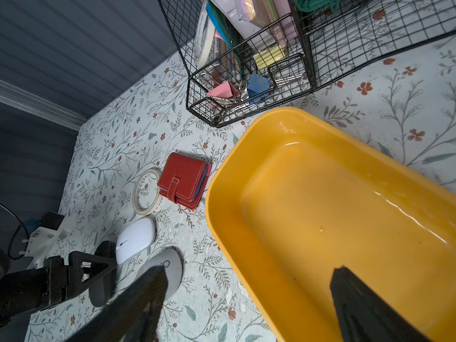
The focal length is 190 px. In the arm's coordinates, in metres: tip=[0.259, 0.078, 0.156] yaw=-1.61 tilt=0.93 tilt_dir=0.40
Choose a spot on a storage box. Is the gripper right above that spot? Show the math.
Storage box: pixel (340, 207)
Going straight down, the gripper lands at: (316, 258)
Error right in the image ≈ 0.032 m
Error up in the image ≈ 0.051 m
Image right, in the arm's axes = (cos(yaw), sin(yaw)) = (cos(-1.61), sin(-1.61)) = (-0.039, -0.999)
Image up, in the arm's axes = (-sin(yaw), cos(yaw)) = (0.999, -0.039)
Move = error right * image right + error up * image up = 0.032 * (-0.039, -0.999) + 0.051 * (0.999, -0.039) = (0.050, -0.034) m
Goal = tip + move = (0.259, 0.078) + (0.050, -0.034) = (0.309, 0.044) m
Length of the move = sqrt(0.050^2 + (-0.034)^2) = 0.060 m
Lined up (within 0.02 m)? 0.060 >= 0.02, so no
